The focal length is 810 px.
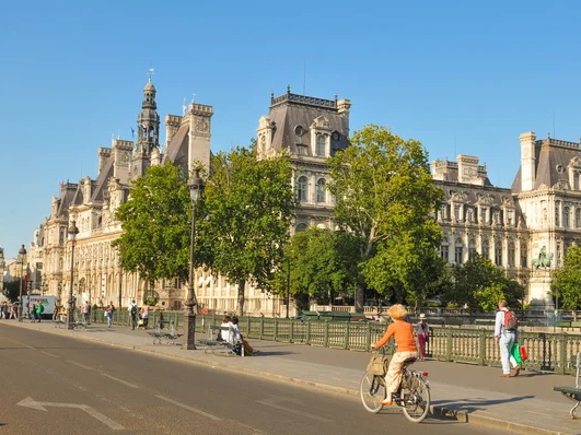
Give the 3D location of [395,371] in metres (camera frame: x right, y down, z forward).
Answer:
(1.70, 2.48, 13.11)

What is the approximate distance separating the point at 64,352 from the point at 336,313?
30892mm

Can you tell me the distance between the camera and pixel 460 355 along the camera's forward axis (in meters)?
25.5

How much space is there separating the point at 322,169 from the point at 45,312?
29.8m

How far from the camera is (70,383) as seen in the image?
1697cm

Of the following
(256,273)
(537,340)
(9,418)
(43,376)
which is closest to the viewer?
(9,418)

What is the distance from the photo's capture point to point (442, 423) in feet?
43.2

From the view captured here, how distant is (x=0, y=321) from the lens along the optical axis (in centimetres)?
6517

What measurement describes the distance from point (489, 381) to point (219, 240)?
39.4 meters

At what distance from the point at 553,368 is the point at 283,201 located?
123ft

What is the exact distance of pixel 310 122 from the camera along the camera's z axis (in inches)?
3028

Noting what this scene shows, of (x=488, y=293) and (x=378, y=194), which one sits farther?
(x=488, y=293)

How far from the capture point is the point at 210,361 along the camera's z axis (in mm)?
23938

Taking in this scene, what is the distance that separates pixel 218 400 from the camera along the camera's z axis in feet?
48.4

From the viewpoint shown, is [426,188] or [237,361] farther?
[426,188]

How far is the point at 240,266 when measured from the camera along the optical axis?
182 ft

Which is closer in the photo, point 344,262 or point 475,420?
point 475,420

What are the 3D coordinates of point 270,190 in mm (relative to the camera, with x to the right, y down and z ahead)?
(-1376, -1872, 56580)

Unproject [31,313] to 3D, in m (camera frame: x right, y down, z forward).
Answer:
(-22.29, 8.23, 69.38)

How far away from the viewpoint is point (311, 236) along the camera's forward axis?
65343 mm

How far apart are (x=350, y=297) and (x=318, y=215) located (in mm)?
10147

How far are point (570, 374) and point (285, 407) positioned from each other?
1031 cm

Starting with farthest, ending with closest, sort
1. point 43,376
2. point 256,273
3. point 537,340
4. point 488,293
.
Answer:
point 488,293 > point 256,273 > point 537,340 > point 43,376
